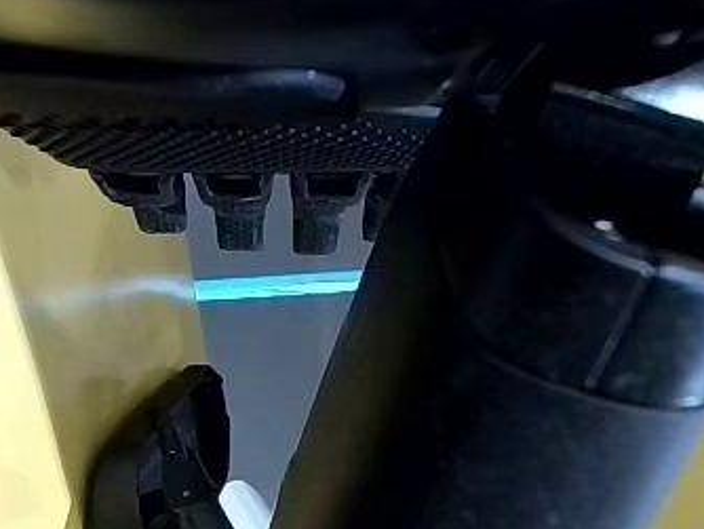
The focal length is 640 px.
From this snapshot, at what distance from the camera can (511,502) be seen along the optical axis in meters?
0.07

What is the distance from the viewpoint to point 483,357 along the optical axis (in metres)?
0.06

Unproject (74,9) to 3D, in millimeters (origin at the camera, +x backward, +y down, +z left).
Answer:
(-53, -21, 23)

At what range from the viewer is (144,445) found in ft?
1.40

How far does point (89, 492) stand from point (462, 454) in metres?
0.40

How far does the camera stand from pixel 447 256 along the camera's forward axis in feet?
0.21

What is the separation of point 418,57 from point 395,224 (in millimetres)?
19

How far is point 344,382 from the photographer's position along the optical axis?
0.252 feet

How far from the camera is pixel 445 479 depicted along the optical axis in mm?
68

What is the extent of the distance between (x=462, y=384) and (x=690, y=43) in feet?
0.12

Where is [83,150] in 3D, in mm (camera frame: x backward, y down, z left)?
(-83, -15, 36)

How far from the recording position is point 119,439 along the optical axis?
42.7 centimetres

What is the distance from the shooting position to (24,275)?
0.29 metres

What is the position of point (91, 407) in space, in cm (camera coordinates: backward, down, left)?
(-38.6, 9.0, 16.4)

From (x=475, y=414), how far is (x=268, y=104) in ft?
0.12

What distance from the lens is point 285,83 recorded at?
0.06 meters

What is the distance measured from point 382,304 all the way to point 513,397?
17mm

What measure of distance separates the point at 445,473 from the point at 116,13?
2.15 inches
